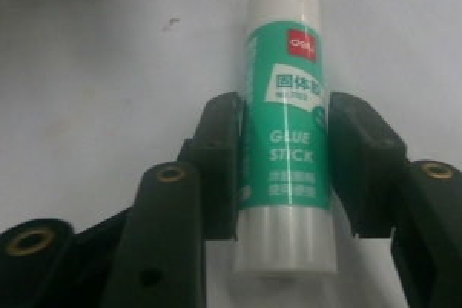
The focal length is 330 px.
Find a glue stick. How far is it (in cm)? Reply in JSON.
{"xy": [284, 229], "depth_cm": 7.0}
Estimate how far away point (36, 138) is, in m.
0.110
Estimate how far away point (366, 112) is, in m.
0.080
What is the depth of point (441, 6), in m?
0.141
